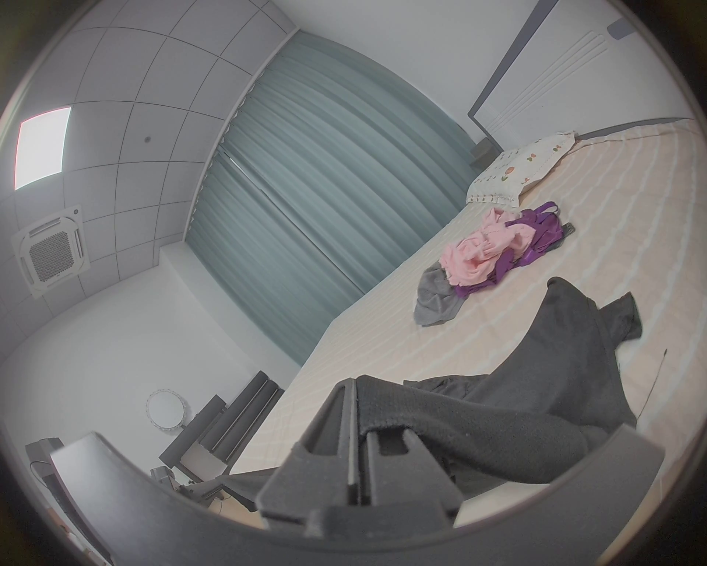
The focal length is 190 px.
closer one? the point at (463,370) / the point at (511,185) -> Going with the point at (463,370).
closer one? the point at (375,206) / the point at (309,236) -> Going with the point at (375,206).
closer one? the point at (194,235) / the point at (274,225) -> Going with the point at (274,225).
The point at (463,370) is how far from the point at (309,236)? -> About 5.9ft, straight-line.
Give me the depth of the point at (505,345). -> Depth: 0.9ft.
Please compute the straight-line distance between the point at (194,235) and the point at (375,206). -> ~9.1ft
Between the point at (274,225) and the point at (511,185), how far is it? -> About 6.7ft apart.
